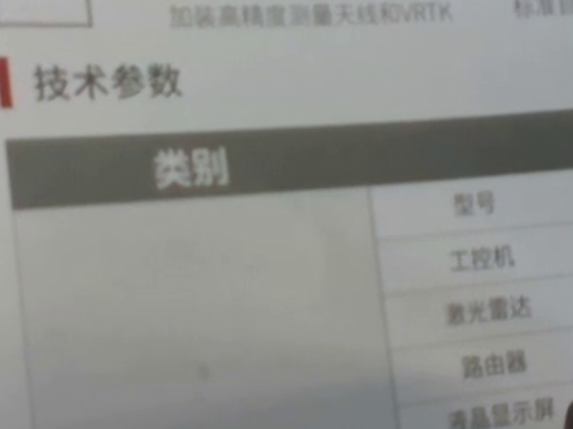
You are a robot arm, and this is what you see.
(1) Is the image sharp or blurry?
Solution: Somewhat blurry
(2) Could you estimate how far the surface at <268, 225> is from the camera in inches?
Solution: 5.1
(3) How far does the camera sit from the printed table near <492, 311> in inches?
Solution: 5.5
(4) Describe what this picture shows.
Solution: A slightly blurry close-up of a printed page with Chinese text and part of a table that has a dark grey header row.
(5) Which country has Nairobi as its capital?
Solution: Kenya
